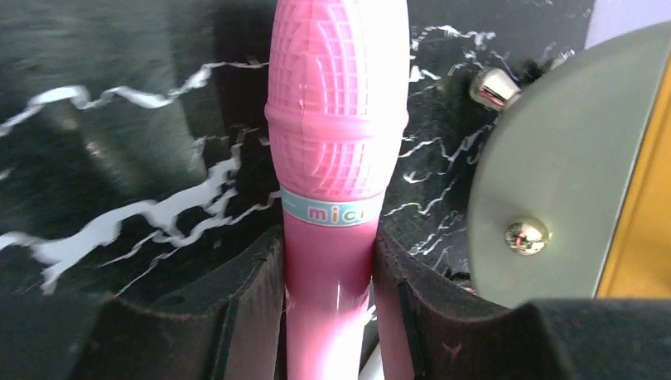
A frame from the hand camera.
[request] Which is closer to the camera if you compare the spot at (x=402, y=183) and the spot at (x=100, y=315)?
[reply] The spot at (x=100, y=315) sits closer.
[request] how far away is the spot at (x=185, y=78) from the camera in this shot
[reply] The spot at (x=185, y=78) sits about 11.0 centimeters away.
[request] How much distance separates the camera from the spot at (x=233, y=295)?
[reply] Roughly 7.7 centimeters from the viewpoint.
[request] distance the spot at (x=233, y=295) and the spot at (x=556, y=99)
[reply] That's roughly 18.1 centimeters.
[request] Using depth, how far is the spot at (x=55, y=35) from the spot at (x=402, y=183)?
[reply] Best guess: 16.4 centimeters.
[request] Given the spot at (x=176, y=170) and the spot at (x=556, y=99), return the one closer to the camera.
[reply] The spot at (x=176, y=170) is closer.
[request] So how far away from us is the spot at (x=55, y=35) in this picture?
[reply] I'd estimate 8.6 centimeters.
